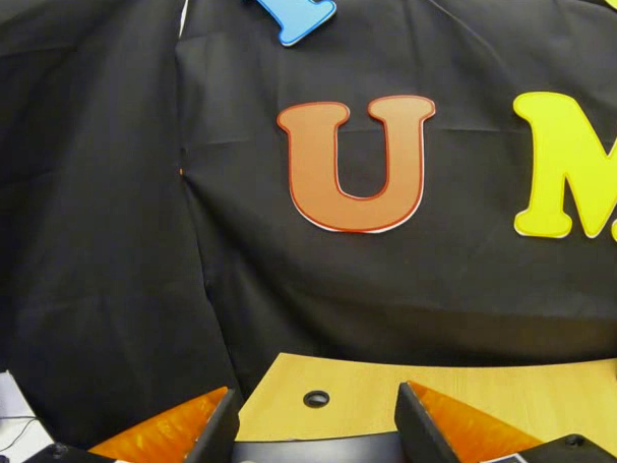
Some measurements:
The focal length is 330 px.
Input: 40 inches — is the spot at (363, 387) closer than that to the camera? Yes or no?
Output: Yes.
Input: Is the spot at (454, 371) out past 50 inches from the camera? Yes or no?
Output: No.
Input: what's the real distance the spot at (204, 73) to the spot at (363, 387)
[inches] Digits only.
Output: 33.6
